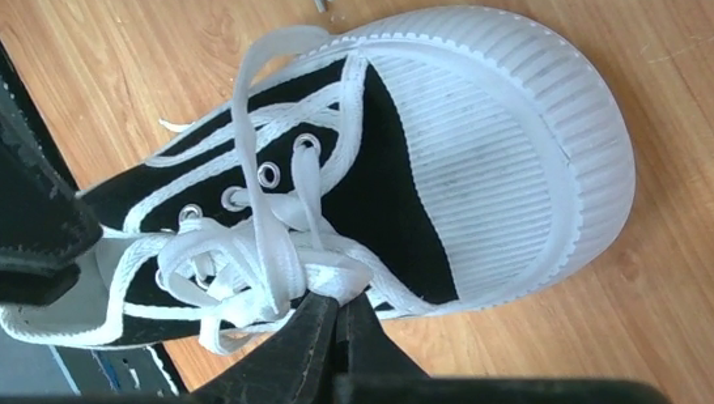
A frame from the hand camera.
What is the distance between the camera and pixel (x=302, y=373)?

The range from the camera to pixel (x=302, y=373) is 8.7 cm.

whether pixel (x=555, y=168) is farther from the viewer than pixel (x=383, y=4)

no

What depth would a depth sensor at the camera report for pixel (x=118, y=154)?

Pixel (x=118, y=154) appears at a camera distance of 30.6 cm.

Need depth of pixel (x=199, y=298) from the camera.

The range from the camera to pixel (x=199, y=298) is 16.6 cm.

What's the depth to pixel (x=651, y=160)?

Pixel (x=651, y=160) lies at roughly 15.8 cm from the camera.

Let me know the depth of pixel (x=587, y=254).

The scene depth at pixel (x=587, y=254) is 14.3 cm.

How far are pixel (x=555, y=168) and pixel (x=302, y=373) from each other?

Measured in 3D, the distance from pixel (x=555, y=168) to pixel (x=302, y=373) is 8.0 cm.

